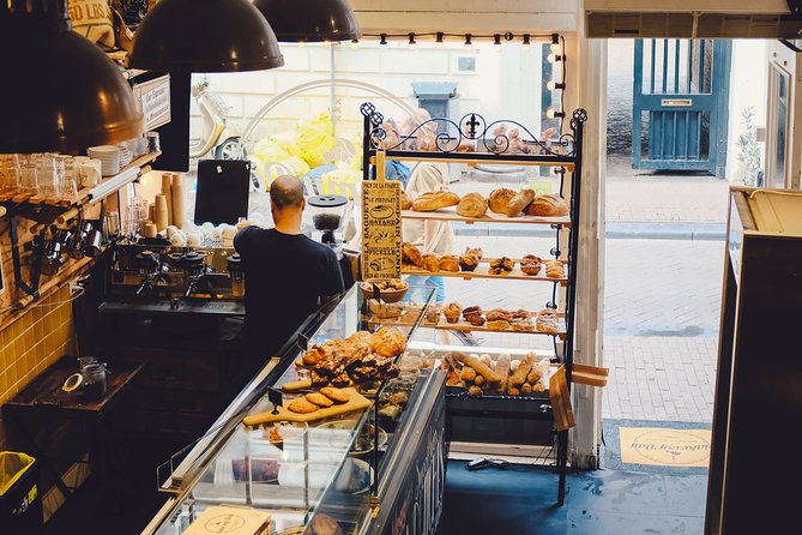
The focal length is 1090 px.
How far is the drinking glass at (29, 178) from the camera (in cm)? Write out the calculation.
Edges: (29, 156), (30, 195)
Physical size ≈ 18.1 cm
Size in pixels = √((30 - 29)² + (195 - 156)²) = 39 px
Depth = focal length × physical size / size in pixels = 1090 × 18.1 / 39 = 505.9 cm
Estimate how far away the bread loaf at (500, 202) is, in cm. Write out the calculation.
Edges: (489, 195), (515, 195)
Physical size ≈ 14.9 cm
Size in pixels = 515 - 489 = 26 px
Depth = focal length × physical size / size in pixels = 1090 × 14.9 / 26 = 624.7 cm
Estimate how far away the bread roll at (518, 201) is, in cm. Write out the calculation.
Edges: (530, 188), (509, 216)
Physical size ≈ 19.4 cm
Size in pixels = √((530 - 509)² + (216 - 188)²) = 35 px
Depth = focal length × physical size / size in pixels = 1090 × 19.4 / 35 = 604.2 cm
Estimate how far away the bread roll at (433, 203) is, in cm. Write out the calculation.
Edges: (411, 204), (460, 198)
Physical size ≈ 27.6 cm
Size in pixels = √((460 - 411)² + (204 - 198)²) = 49 px
Depth = focal length × physical size / size in pixels = 1090 × 27.6 / 49 = 614.0 cm
